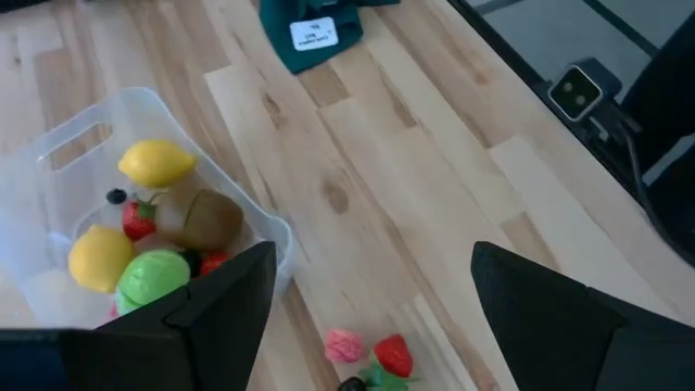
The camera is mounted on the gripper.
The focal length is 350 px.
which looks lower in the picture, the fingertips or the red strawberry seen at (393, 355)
the red strawberry seen at (393, 355)
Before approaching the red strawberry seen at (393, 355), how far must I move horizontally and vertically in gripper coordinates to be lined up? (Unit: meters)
right: 0.019 m, then down: 0.126 m
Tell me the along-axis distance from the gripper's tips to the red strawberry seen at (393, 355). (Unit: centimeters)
9.1 cm
